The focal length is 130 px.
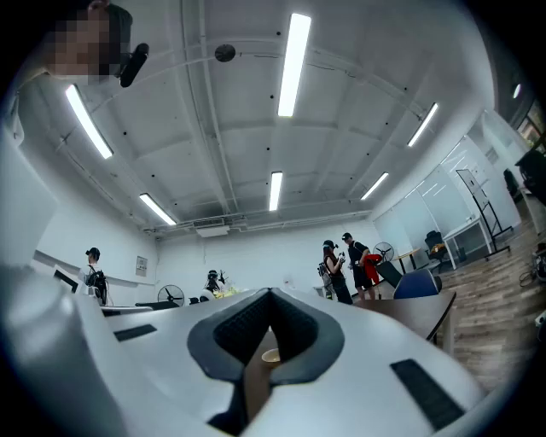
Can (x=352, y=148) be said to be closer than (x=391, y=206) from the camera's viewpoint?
Yes

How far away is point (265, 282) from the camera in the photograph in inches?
131.14

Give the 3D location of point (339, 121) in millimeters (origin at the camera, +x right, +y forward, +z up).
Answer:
(1471, 2200, 2245)

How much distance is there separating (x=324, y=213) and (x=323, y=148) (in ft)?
7.364

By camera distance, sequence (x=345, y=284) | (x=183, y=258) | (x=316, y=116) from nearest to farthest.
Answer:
(x=345, y=284)
(x=316, y=116)
(x=183, y=258)

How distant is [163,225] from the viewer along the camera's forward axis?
2956 mm

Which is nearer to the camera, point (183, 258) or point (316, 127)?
point (316, 127)

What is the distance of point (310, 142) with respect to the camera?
2.577 m

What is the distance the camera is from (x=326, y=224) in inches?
171.62

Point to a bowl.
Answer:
[269, 355]

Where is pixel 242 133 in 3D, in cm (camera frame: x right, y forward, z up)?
(-55.4, 206.6, 167.2)

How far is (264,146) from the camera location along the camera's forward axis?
2.426 m

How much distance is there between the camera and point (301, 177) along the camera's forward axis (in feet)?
11.530

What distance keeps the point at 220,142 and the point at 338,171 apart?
335.5cm

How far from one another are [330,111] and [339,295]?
3.419 m

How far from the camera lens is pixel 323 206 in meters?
4.499

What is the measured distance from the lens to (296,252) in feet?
12.517

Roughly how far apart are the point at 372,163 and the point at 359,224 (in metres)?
2.365
